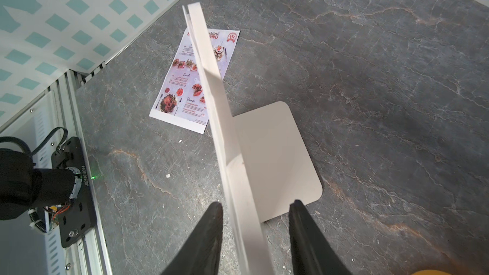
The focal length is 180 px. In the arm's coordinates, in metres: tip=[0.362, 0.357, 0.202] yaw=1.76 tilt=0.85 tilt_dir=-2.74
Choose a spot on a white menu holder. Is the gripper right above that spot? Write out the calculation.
White menu holder: at (222, 113)
Where the gripper would land: (257, 216)
Error right in the picture ≈ -0.014 m
Error up in the picture ≈ 0.048 m
Picture right, in the arm's axes = (cos(yaw), sin(yaw)) = (cos(1.76), sin(1.76)) = (-0.188, 0.982)
Picture up, in the arm's axes = (-sin(yaw), cos(yaw)) = (-0.982, -0.188)
Move = error right * picture right + error up * picture up = -0.014 * (-0.188, 0.982) + 0.048 * (-0.982, -0.188) = (-0.045, -0.023) m
New position = tip + move = (0.362, 0.357) + (-0.045, -0.023) = (0.317, 0.334) m
Length of the move = sqrt((-0.045)^2 + (-0.023)^2) = 0.051 m
Lined up (within 0.02 m)? 0.051 >= 0.02, so no
